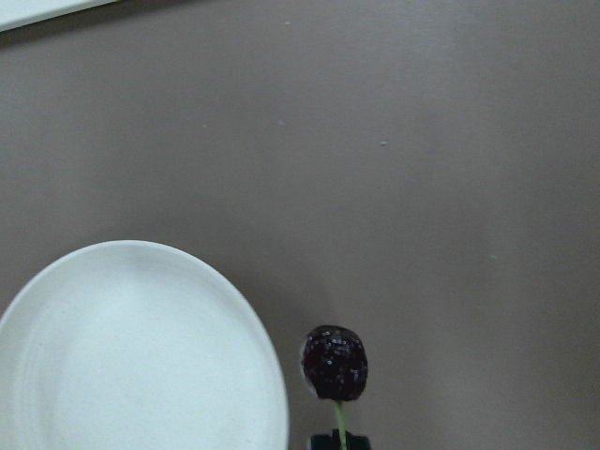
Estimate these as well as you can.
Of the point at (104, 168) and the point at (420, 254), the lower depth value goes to the point at (420, 254).
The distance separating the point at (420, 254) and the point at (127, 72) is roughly 0.239 metres.
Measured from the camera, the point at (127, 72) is 0.311 metres away.
